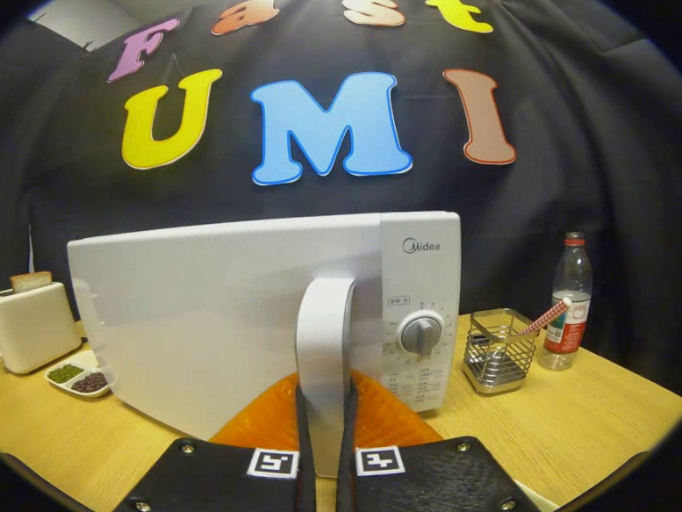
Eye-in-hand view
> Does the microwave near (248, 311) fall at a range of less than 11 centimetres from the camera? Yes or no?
No.
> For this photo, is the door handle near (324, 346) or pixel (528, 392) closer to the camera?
The door handle near (324, 346) is the nearer one.
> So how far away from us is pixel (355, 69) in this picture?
I'd estimate 54.4 centimetres.
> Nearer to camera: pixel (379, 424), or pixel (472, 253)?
Closer: pixel (379, 424)
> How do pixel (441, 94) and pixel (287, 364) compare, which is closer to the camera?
pixel (287, 364)
